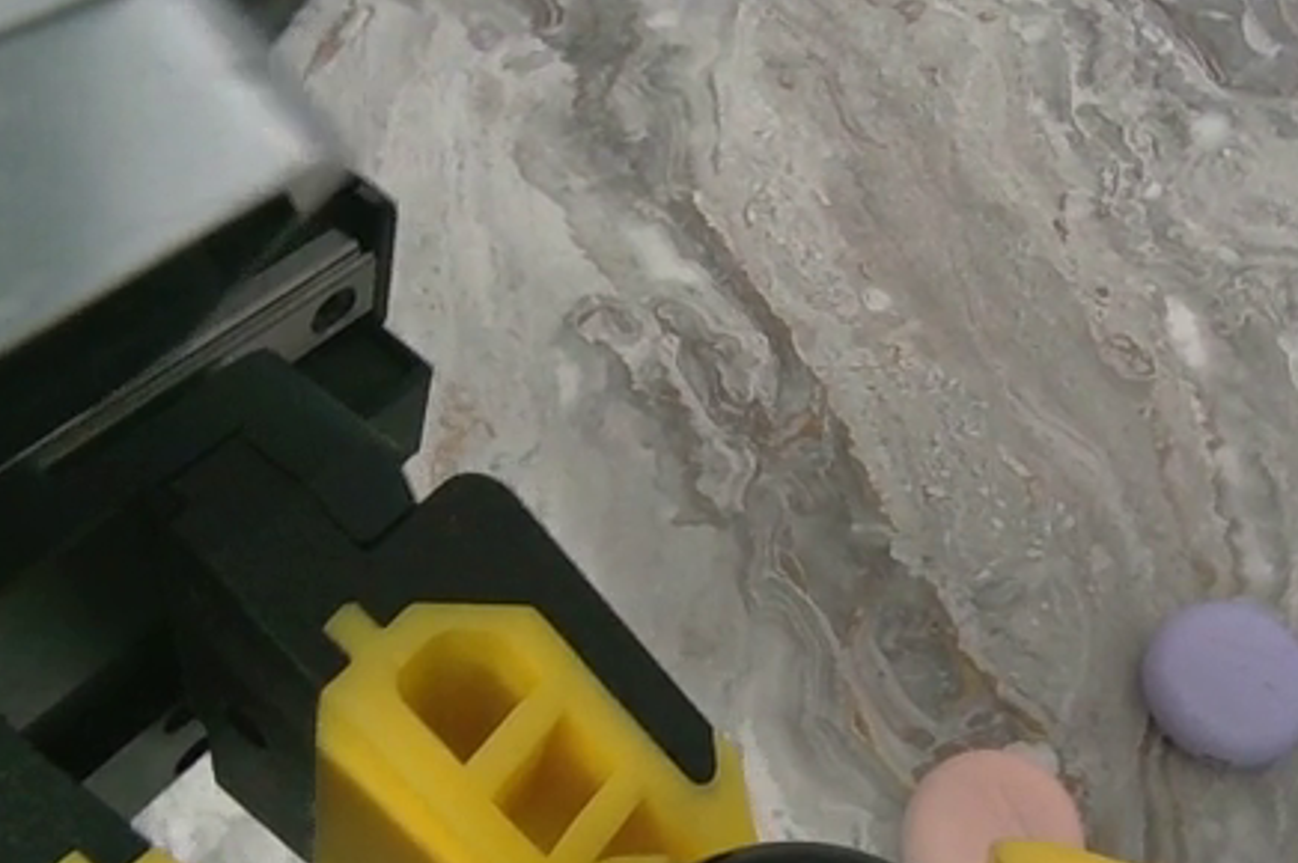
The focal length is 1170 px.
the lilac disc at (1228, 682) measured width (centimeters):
4.9
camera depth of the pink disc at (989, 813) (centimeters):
31.6
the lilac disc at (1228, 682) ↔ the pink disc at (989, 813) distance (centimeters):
8.2
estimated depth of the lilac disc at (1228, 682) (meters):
0.337
